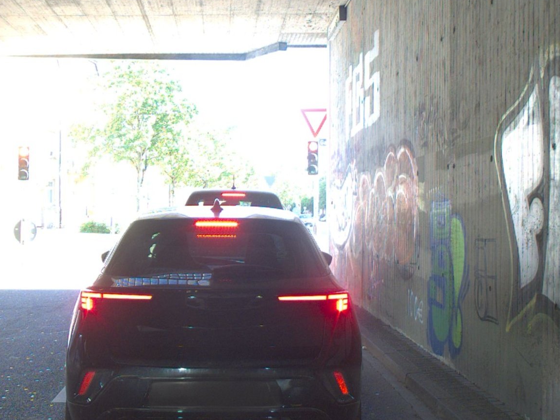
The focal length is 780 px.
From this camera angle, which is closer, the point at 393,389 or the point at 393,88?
the point at 393,389

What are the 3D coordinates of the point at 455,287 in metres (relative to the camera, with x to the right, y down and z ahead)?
(1.65, 0.70, 7.45)

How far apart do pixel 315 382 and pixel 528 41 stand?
2925 mm

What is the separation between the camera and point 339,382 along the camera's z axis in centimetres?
442

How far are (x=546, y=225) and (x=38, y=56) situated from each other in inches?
560

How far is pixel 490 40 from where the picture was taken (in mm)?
6548

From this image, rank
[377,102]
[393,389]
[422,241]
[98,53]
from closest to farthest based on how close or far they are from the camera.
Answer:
[393,389], [422,241], [377,102], [98,53]

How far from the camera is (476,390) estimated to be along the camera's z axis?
643cm

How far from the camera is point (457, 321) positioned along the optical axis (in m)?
7.33

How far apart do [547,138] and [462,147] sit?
1.86 metres

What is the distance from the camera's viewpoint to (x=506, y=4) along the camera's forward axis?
20.2ft

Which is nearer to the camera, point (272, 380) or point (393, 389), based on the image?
point (272, 380)

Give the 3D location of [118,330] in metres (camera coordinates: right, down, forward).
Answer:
(-0.91, 0.64, 4.38)

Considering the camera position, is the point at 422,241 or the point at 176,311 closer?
the point at 176,311

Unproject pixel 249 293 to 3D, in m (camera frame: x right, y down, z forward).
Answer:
(-0.17, 0.43, 4.29)

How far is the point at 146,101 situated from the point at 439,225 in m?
48.7

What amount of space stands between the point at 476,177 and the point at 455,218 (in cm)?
73

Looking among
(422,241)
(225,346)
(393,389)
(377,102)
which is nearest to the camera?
(225,346)

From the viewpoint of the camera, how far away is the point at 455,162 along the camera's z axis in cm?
743

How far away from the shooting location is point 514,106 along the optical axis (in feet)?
19.7

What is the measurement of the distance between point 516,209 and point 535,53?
3.69 ft

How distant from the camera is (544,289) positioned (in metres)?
5.45

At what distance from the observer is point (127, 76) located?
53836mm
